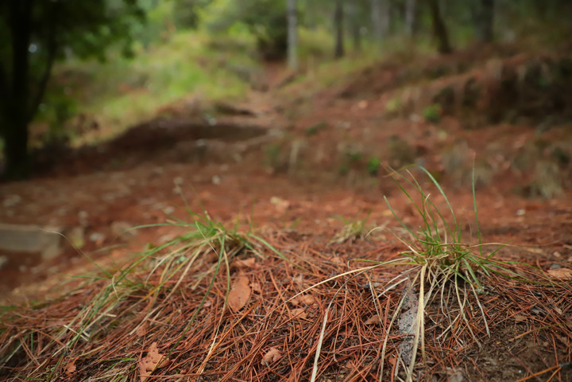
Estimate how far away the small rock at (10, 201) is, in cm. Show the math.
Opposite edges: (2, 205), (20, 196)
Physical span: about 23.6 cm
Apparent span = sqrt((20 - 2)^2 + (205 - 196)^2) = 20 px
Focal length: about 290 px
Distance from the camera = focal length * physical span / apparent span = 290 * 23.6 / 20 = 342.2 cm
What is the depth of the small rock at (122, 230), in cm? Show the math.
Opposite edges: (111, 224), (135, 235)
Physical span: about 25.6 cm
Apparent span = sqrt((135 - 111)^2 + (235 - 224)^2) = 26 px
Distance from the camera = focal length * physical span / apparent span = 290 * 25.6 / 26 = 285.5 cm
